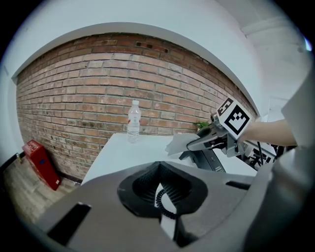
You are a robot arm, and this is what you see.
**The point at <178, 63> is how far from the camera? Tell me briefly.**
The depth is 17.2 inches.

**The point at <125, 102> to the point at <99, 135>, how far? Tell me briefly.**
approx 11.9 inches

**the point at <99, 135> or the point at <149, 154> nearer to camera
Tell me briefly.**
The point at <149, 154> sits closer.

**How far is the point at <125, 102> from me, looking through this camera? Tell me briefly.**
17.4 inches or so.

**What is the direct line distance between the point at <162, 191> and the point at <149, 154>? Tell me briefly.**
They're about 7.3 inches apart.

